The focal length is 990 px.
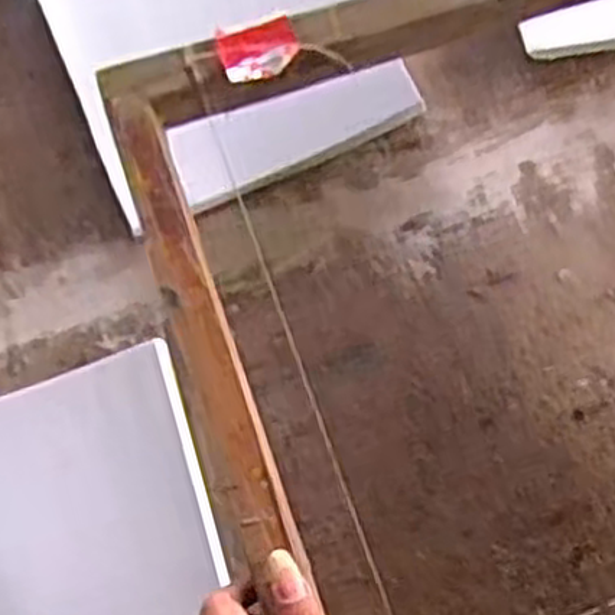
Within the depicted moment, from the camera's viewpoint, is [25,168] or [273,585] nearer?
[273,585]

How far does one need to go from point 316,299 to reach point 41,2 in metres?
0.299

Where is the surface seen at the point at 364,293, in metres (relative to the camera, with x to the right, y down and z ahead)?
(0.041, -0.009, 0.679)

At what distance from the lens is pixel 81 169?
2.452ft

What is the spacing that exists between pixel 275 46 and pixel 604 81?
0.809 feet

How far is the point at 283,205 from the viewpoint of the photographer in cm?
70.7

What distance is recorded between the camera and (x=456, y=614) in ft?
1.950

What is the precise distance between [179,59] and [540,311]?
0.903 feet

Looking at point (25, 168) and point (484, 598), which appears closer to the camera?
point (484, 598)

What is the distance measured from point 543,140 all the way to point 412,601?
0.334 m

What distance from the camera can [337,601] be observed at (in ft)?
2.013

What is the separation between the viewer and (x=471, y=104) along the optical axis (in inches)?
28.07

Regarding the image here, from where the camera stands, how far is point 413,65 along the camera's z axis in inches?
28.33

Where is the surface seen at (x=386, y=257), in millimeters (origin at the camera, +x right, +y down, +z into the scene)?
(56, -34, 686)

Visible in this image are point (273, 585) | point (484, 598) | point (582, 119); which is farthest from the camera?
point (582, 119)

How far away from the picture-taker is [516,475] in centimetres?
62.1

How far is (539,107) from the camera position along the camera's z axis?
706 millimetres

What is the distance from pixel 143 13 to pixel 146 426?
12.03 inches

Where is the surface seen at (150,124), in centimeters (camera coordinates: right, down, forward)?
(-8.9, -10.7, 61.9)

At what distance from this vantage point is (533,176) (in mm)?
689

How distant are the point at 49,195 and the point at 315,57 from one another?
23.3cm

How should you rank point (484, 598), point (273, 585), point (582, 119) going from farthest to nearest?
point (582, 119), point (484, 598), point (273, 585)
